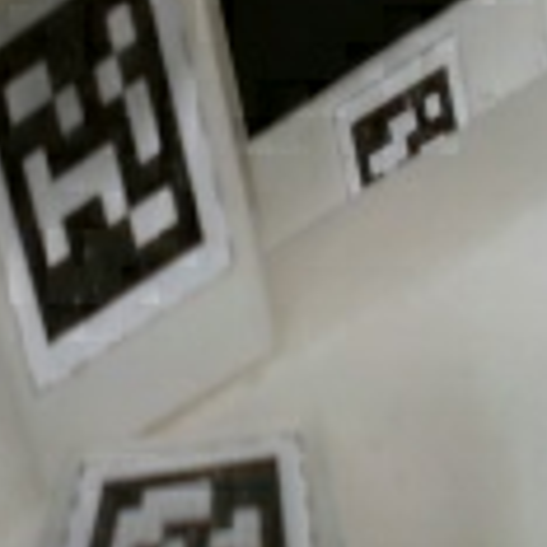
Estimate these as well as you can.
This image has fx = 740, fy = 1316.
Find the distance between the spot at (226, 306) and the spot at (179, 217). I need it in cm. roughly 0.8 centimeters
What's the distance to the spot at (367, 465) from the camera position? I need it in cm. 9.3 centimeters from the camera.
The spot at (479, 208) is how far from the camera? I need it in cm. Approximately 9.6 centimeters.
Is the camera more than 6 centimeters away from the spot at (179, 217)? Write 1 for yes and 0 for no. 1
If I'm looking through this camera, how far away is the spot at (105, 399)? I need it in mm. 90 millimeters.
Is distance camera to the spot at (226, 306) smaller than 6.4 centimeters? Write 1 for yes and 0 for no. 0
